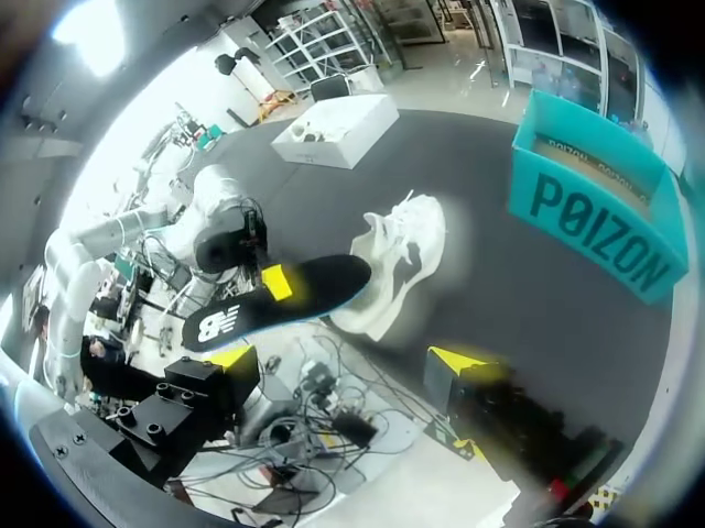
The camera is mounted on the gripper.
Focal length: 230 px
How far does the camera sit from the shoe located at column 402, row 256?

0.344 metres

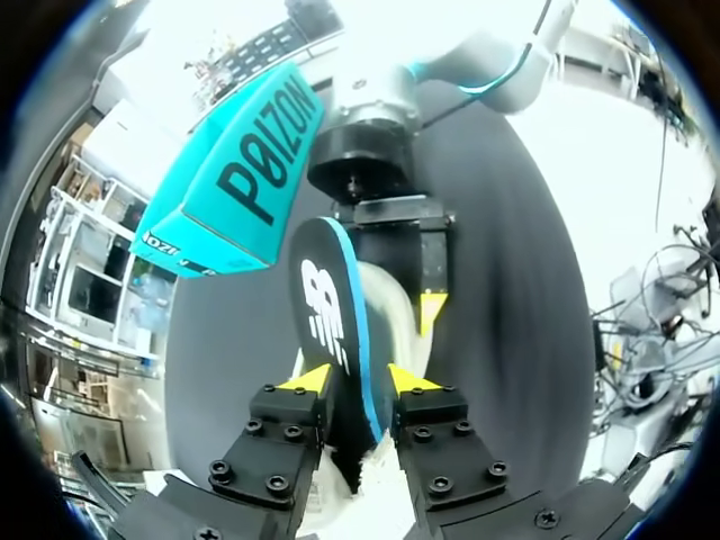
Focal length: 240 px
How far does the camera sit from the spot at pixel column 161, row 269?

1.803 metres

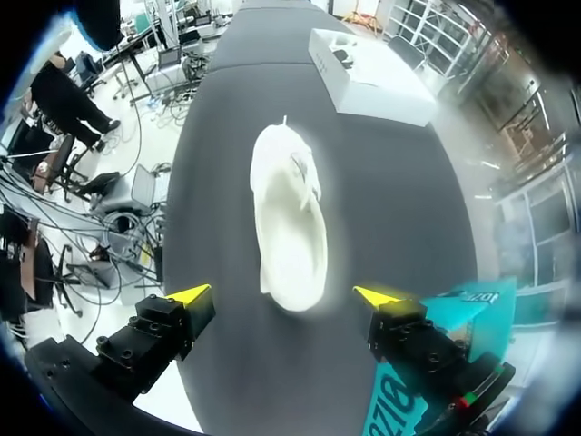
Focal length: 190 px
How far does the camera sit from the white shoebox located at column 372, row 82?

0.293 metres

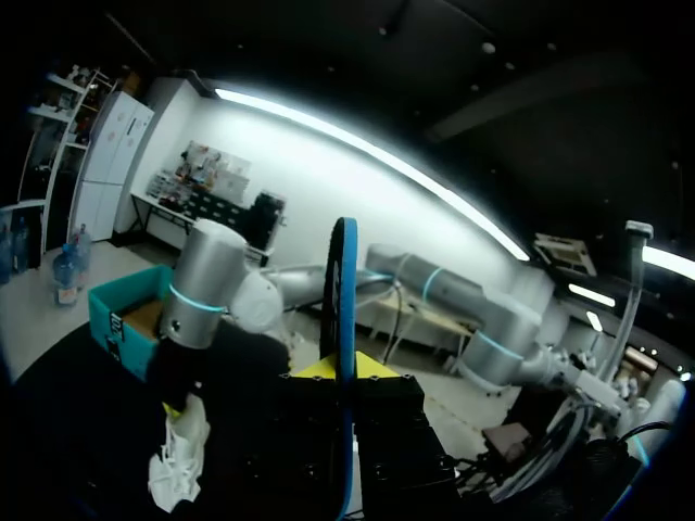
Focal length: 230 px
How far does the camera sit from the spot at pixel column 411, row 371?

2.910 metres

